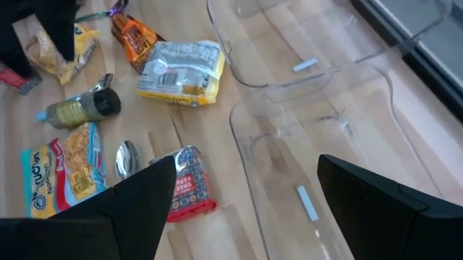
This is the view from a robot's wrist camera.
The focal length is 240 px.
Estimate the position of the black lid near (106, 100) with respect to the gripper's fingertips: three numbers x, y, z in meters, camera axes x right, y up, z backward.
(-0.205, 0.062, -0.260)

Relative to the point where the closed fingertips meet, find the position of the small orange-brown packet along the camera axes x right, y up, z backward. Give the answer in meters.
(-0.182, 0.188, -0.326)

